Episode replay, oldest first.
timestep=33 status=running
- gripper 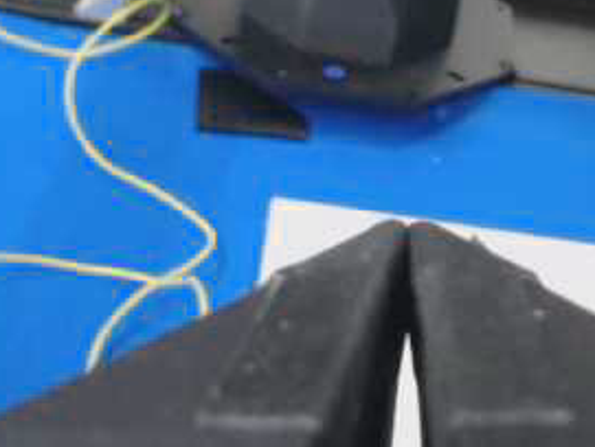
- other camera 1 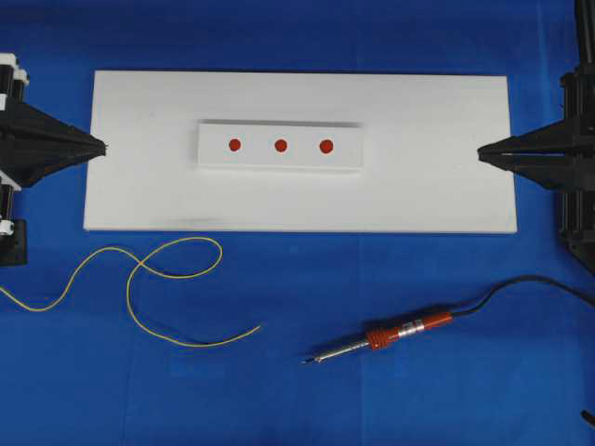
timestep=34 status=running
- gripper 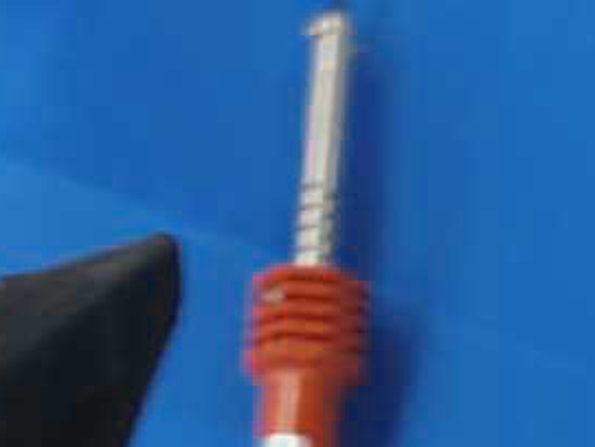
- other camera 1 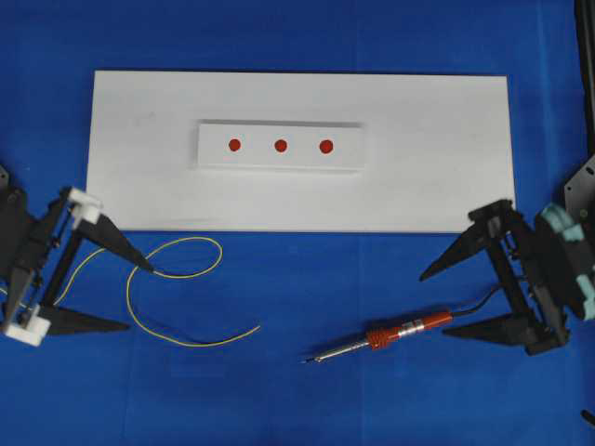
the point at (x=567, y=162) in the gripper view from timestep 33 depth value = 0.719 m
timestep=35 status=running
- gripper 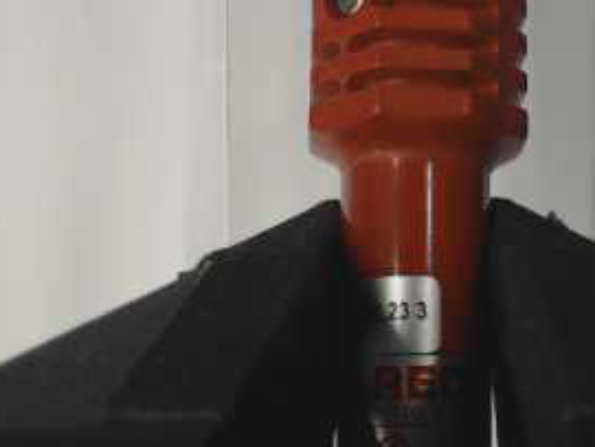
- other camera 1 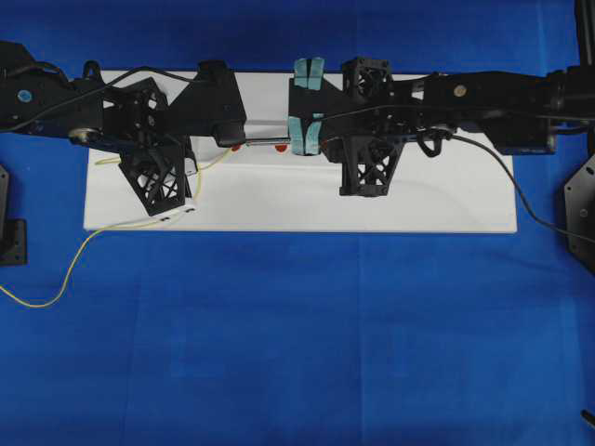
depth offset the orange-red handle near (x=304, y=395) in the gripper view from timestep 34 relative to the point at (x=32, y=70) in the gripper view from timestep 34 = -0.066 m
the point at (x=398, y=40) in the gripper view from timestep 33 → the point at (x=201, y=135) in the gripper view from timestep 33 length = 0.109 m
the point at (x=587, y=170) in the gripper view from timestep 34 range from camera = 0.326 m
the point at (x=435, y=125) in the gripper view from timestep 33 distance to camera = 0.733 m
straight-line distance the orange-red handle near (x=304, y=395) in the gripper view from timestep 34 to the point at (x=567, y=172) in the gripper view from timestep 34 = 0.088 m
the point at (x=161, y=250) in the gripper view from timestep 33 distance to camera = 0.606 m
